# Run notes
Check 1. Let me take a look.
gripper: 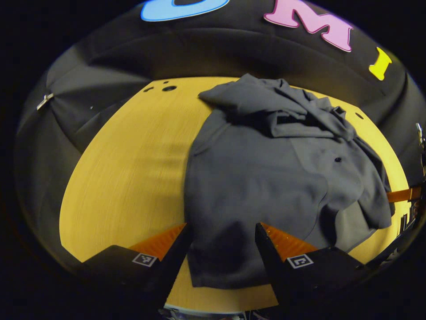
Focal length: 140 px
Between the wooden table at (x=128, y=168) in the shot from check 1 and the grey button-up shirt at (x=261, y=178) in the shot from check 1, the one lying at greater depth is the wooden table.
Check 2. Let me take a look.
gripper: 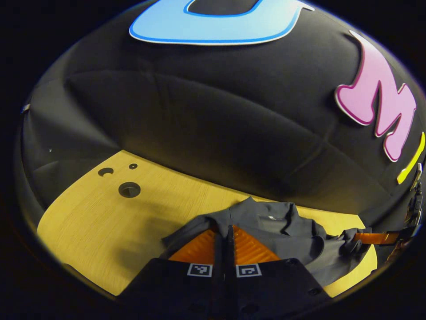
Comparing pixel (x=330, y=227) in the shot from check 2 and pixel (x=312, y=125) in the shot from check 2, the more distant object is pixel (x=330, y=227) in the shot from check 2.
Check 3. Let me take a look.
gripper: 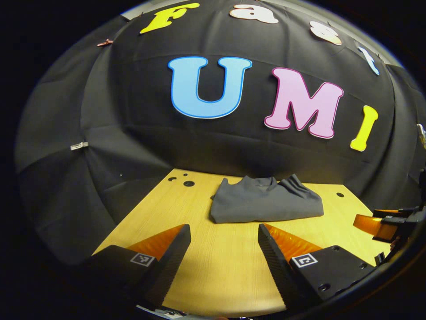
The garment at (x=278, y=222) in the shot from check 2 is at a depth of 0.30 m.
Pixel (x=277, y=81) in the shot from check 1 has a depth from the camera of 0.43 m.
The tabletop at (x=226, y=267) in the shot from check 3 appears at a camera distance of 0.25 m.
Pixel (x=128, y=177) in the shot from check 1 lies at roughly 0.21 m from the camera.
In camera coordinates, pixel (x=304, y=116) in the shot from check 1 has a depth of 0.25 m.
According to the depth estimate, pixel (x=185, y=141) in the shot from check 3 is 0.67 m from the camera.
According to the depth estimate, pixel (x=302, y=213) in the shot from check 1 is 0.15 m from the camera.
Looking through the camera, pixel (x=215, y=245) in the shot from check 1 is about 0.14 m away.
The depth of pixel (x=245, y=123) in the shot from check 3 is 0.57 m.
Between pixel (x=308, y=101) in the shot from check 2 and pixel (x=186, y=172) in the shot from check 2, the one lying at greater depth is pixel (x=186, y=172) in the shot from check 2.
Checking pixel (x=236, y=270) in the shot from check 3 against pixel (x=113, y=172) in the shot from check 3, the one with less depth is pixel (x=236, y=270) in the shot from check 3.
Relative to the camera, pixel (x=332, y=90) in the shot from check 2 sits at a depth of 0.14 m.
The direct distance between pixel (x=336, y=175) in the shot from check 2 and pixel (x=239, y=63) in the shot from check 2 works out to 0.34 m.
